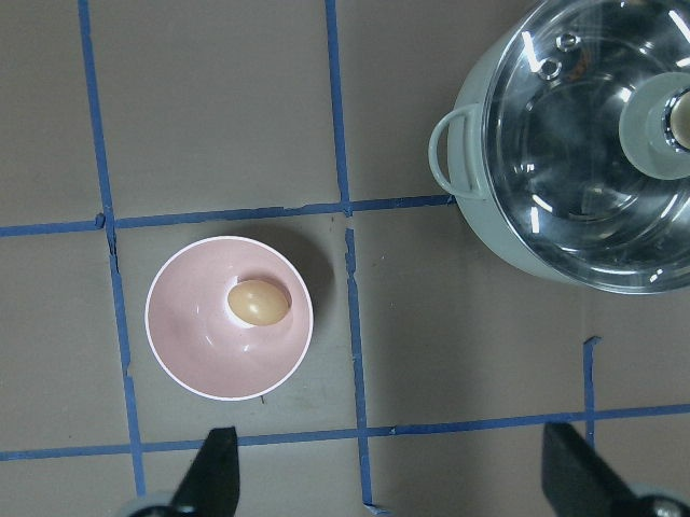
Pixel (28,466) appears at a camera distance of 52.6 centimeters.
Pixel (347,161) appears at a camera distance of 49.5 centimeters.
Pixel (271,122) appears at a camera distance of 49.1 centimeters.
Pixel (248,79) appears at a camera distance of 48.6 centimeters.
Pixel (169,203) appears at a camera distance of 49.9 centimeters.
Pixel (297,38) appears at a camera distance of 48.3 centimeters.
